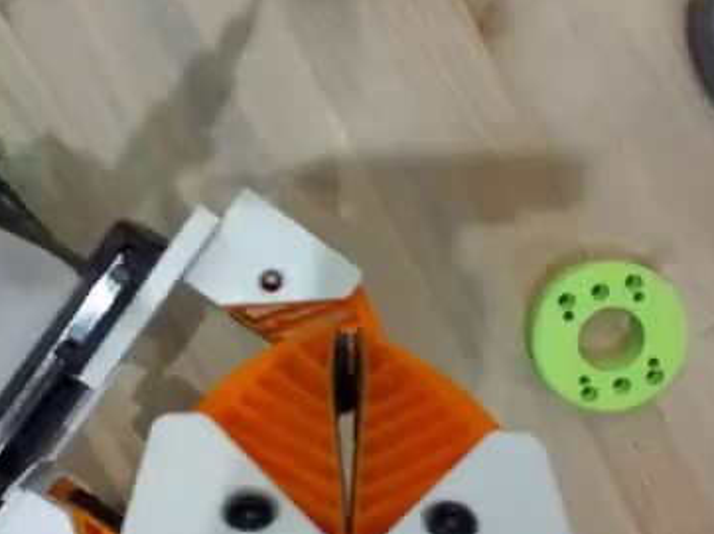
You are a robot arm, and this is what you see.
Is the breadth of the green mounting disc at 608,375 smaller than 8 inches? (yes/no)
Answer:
Yes
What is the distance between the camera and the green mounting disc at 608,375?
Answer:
16.4 inches
